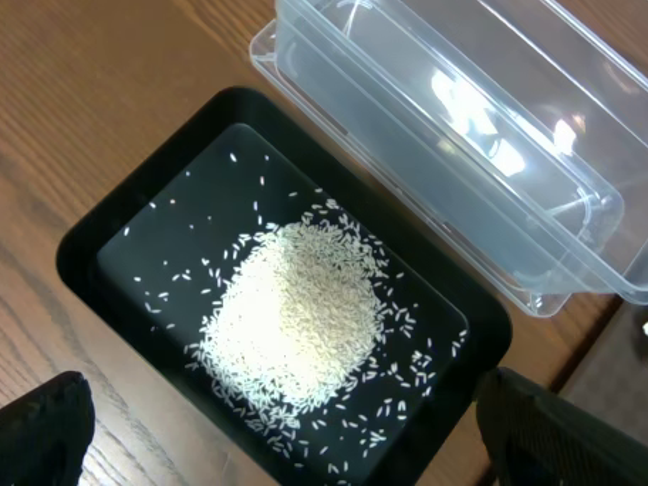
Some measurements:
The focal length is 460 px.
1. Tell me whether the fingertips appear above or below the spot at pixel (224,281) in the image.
The fingertips appear below the spot at pixel (224,281) in the image.
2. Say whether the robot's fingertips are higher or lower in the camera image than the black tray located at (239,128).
The robot's fingertips are lower in the camera image.
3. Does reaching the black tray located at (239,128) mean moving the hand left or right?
Compared with the jaws, the black tray located at (239,128) is off to the left.
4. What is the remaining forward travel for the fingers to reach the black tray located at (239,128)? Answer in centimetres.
Along where the gripper points, the separation between its tips and the black tray located at (239,128) is 29.3 cm.
